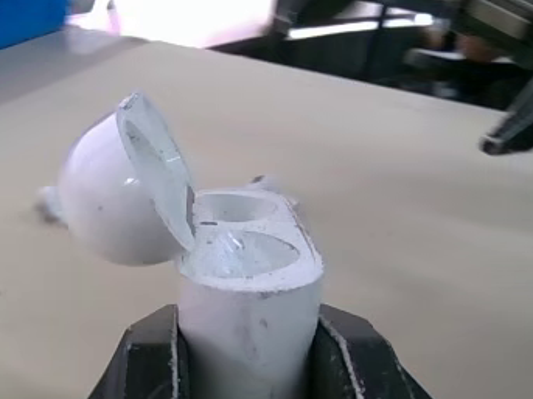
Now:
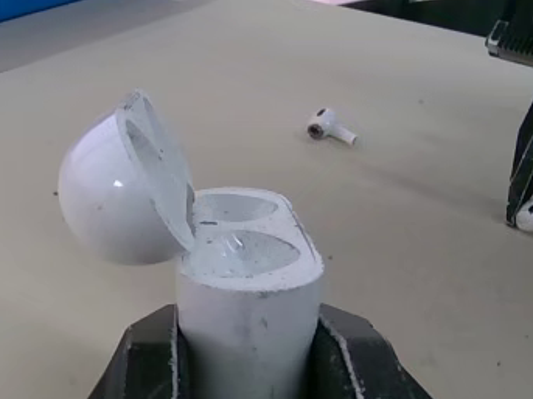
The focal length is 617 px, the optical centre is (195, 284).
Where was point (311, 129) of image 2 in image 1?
hidden
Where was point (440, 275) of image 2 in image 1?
[408, 344]
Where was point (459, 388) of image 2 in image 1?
out of view
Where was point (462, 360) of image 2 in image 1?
out of view
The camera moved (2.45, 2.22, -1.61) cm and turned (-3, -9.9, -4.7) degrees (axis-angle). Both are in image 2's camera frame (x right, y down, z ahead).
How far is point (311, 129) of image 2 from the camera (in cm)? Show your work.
In image 1: hidden, so can't triangulate
Depth: about 32.6 cm
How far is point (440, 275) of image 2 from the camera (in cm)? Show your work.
In image 1: (408, 344)
Lens distortion: small
Corrected for the turn = (408, 344) rotated by (3, 9.9, 4.7) degrees = (530, 338)
Shift in x = 530 - 440 = 90 px
Pixels from centre = 530 - 195 = 335 px
Depth = (focal length * move right - pixels from centre * move ahead) / shift = (617 * 2.45 - 335 * (-1.61)) / 90 = (1511.65 - (-539.35)) / 90 = 2051 / 90 = 22.8 cm
